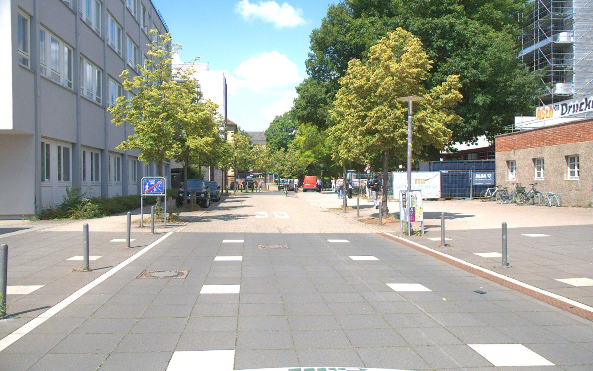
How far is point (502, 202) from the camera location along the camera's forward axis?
30243 millimetres

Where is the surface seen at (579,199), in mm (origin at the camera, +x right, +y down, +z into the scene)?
(13716, 784, 24622)

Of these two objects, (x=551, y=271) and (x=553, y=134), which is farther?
(x=553, y=134)

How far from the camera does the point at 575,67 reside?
4634 centimetres

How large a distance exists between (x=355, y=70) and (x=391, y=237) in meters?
7.00

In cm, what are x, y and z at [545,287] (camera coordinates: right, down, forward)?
(365, 150, 743)

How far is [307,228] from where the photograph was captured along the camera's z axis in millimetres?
16760

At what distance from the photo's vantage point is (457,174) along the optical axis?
116 feet

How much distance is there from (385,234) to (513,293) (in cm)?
809

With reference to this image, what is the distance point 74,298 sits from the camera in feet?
21.1

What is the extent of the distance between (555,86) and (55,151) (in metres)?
43.2

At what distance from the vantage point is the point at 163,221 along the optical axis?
18180 millimetres

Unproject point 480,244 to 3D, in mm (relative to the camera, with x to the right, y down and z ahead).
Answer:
(4407, 1462, 12283)

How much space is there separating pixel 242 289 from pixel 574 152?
23.1 m

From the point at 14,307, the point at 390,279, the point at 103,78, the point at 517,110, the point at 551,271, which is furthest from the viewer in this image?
the point at 517,110

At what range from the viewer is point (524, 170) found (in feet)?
96.7

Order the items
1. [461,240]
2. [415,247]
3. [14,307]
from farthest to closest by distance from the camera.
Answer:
1. [461,240]
2. [415,247]
3. [14,307]

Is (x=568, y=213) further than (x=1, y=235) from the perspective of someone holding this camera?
Yes

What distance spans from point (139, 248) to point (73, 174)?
1437 cm

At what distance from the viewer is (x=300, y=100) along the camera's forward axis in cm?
4699

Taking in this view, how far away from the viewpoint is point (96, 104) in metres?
26.7

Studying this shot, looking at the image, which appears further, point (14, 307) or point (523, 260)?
point (523, 260)

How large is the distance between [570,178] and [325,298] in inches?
914
